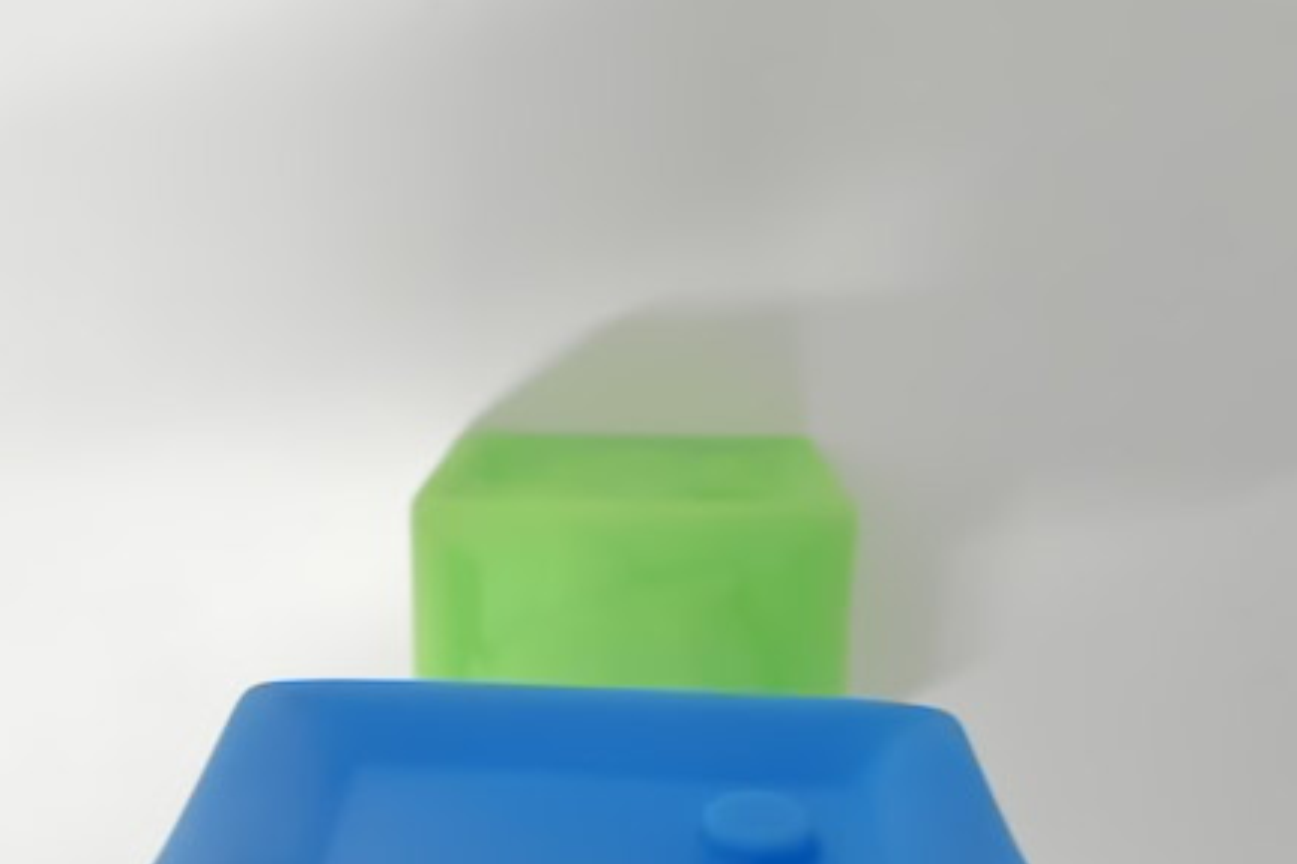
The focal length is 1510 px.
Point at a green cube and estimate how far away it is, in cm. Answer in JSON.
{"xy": [676, 563], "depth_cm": 18.3}
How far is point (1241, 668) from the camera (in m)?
0.239
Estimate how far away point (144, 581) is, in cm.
23.6
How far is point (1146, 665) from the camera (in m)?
0.238
